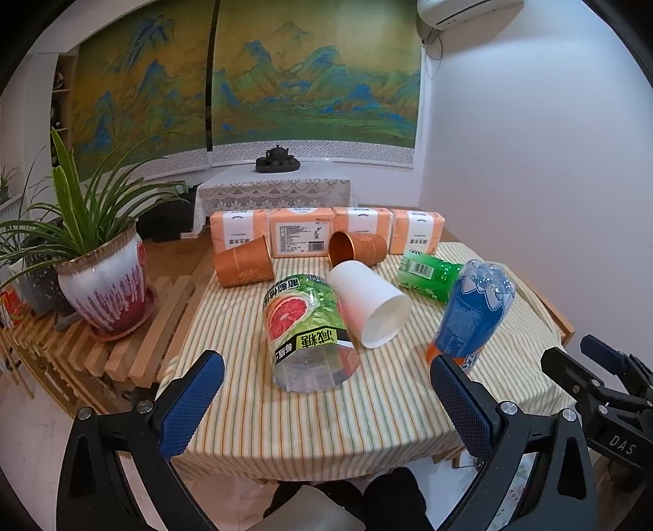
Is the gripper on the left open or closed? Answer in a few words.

The gripper is open.

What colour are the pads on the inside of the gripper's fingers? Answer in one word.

Blue

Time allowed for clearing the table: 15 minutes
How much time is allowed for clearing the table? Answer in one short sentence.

The time allowed for clearing the table is 15 minutes.

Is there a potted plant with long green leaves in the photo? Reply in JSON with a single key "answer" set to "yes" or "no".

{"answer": "yes"}

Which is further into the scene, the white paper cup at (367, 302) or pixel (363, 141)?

Pixel (363, 141), by depth.

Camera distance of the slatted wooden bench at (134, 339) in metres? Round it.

Looks like 0.3 m.

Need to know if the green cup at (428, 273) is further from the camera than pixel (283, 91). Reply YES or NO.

NO

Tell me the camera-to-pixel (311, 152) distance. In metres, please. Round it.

Somewhere near 1.6 m.

